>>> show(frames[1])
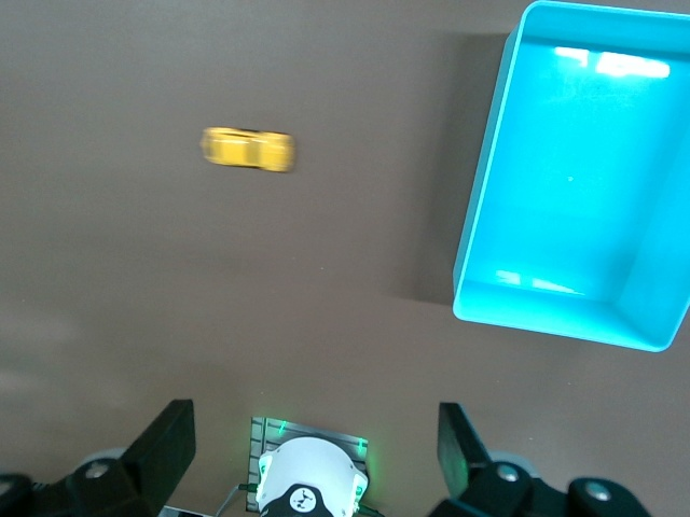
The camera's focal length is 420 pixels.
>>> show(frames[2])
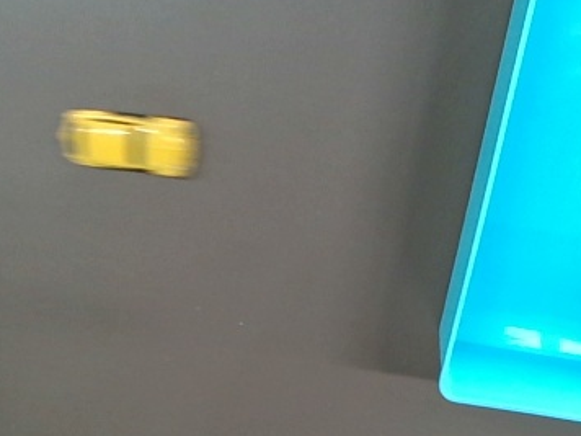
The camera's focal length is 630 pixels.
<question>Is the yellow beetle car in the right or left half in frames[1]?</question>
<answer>left</answer>
